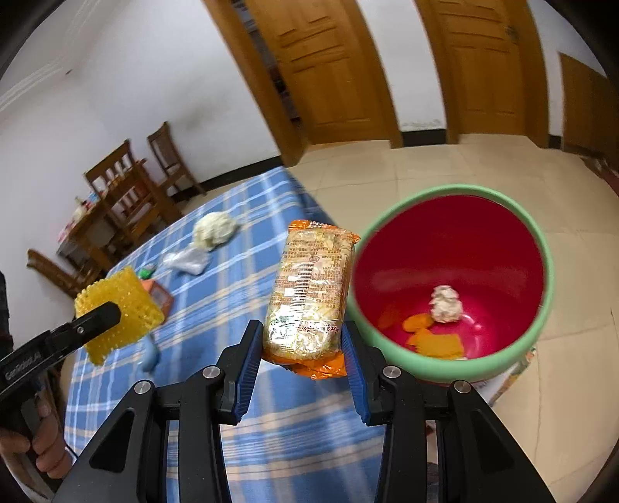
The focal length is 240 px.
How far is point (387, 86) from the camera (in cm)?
119.6
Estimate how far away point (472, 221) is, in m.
0.267
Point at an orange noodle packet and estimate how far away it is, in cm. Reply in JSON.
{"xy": [306, 310], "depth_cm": 11.9}
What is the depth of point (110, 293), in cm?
14.1
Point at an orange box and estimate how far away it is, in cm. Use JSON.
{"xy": [159, 296], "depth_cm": 26.4}
